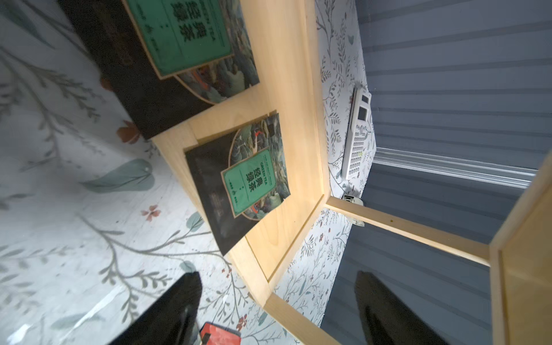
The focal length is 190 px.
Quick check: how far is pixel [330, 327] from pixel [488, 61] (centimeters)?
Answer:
About 65.1 centimetres, straight-line.
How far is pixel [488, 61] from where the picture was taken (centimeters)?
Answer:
I'd estimate 32.3 centimetres.
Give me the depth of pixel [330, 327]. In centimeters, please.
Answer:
Roughly 54.2 centimetres.
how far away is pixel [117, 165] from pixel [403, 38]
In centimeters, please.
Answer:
Around 45.6 centimetres.
